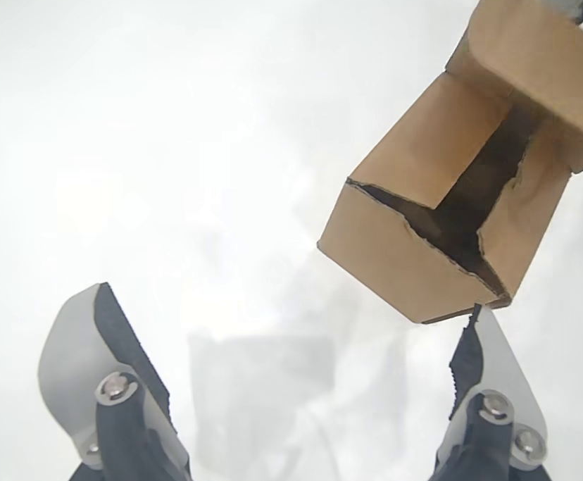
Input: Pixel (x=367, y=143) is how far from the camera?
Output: roughly 24.2 cm
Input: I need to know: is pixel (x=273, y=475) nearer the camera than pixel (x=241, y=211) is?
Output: yes
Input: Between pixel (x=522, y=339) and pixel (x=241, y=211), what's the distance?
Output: roughly 19.7 cm
